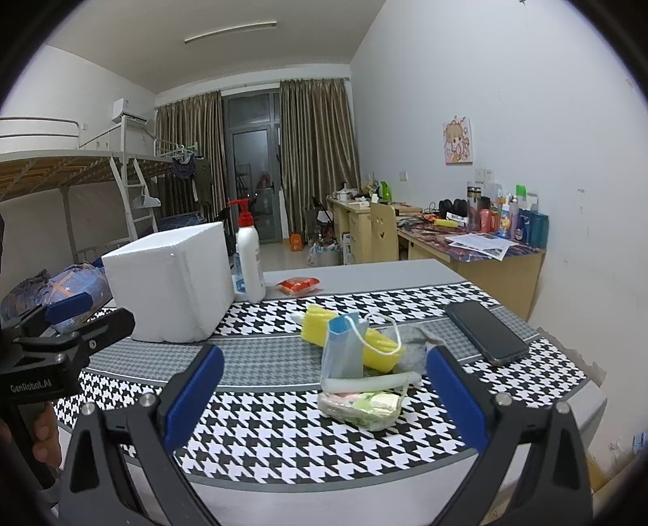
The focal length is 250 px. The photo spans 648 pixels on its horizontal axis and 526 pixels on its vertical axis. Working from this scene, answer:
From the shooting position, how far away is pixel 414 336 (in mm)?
305

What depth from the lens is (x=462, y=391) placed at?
0.240 feet

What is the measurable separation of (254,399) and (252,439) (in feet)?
0.186

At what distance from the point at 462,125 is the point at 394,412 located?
5.347 feet

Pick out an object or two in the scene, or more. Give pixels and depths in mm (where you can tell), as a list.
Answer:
- smartphone [486,332]: 311 mm
- red snack packet [300,285]: 493 mm
- clear packet [361,407]
- white foam box [170,283]: 309 mm
- houndstooth tablecloth [284,429]: 214 mm
- blue face mask [344,348]: 238 mm

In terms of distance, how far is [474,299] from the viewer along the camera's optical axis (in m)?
0.432

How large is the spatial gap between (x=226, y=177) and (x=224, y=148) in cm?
47.4

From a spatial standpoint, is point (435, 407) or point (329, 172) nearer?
point (435, 407)

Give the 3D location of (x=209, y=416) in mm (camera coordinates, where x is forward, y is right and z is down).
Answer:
(223, -127, 156)

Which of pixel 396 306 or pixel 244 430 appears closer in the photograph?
pixel 244 430

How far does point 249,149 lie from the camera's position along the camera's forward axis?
3.518 meters

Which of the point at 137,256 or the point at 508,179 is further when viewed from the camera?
the point at 508,179

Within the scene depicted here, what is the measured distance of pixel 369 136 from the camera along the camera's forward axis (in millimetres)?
2875

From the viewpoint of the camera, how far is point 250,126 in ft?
11.098

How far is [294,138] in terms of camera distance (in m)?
3.382

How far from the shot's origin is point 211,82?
9.305 feet

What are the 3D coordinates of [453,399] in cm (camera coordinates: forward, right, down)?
(7.8, 5.0, 4.8)

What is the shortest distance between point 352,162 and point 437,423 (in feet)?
12.823
